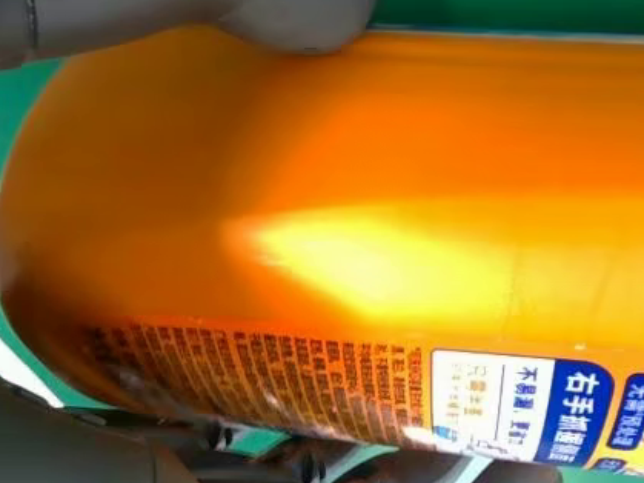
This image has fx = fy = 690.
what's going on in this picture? a close-up of a shiny orange bottle-like container lying sideways with chinese text and a blue and white label panel, with grey and dark gripper parts around it and a green surface behind.
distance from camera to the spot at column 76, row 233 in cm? 11.6 centimetres
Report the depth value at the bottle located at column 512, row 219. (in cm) 9.9 centimetres
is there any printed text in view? yes, there is
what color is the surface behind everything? the surface in the background is green.
